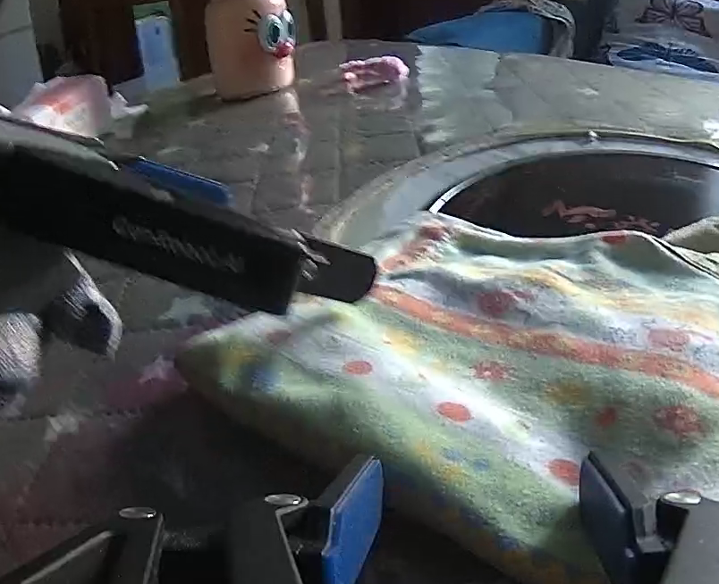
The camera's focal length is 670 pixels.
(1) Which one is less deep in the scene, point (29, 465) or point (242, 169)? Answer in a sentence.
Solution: Between point (242, 169) and point (29, 465), the nearer to the camera turns out to be point (29, 465).
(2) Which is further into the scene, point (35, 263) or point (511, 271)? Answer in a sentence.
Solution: Seen from the camera, of point (35, 263) and point (511, 271) the further one is point (511, 271).
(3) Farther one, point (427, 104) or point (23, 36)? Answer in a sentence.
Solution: Of the two, point (427, 104) and point (23, 36), the farther is point (23, 36).
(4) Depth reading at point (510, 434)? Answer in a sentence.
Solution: The z-distance from the camera to point (510, 434) is 17.3 cm.
